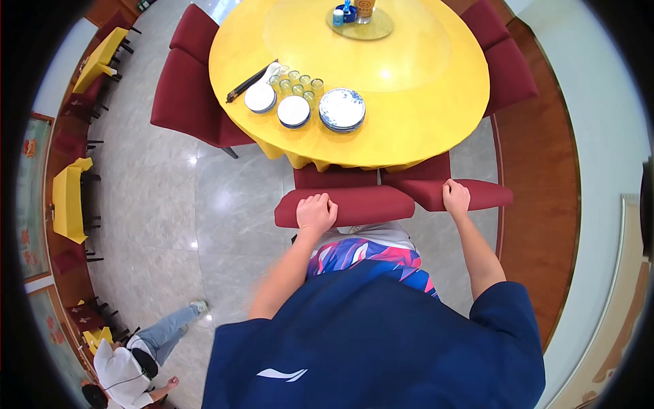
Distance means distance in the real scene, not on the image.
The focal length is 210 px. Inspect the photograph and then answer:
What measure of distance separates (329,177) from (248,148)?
0.82 meters

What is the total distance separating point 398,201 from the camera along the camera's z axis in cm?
62.9

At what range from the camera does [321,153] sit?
0.75 metres

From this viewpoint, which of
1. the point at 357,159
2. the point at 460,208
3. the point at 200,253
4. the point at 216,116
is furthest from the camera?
the point at 200,253

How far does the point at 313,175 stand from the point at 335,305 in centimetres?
81.9

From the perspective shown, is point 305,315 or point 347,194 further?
point 347,194

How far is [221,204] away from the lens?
1484 mm

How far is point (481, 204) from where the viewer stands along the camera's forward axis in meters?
0.56

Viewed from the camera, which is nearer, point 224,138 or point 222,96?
point 222,96

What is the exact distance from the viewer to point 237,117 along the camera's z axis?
72.9cm

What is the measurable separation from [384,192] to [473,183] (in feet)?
1.03

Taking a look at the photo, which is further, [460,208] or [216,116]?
[216,116]

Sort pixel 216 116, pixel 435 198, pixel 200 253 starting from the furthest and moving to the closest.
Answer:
pixel 200 253
pixel 216 116
pixel 435 198

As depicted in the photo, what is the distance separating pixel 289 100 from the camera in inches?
25.48

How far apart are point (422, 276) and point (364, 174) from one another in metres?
0.73

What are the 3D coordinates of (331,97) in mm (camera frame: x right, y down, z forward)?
(-24, -403, 677)

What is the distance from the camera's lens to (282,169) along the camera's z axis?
1487mm

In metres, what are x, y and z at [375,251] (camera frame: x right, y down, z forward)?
(0.100, 0.112, 0.549)

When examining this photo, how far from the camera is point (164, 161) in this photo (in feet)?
4.57

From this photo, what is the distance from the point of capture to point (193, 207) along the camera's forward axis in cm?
144.7

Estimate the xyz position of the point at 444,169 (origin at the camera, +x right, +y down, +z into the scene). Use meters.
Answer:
(0.591, -0.224, 1.046)

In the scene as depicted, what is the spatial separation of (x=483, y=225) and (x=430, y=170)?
0.97 meters

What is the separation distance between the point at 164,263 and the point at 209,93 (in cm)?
161.5
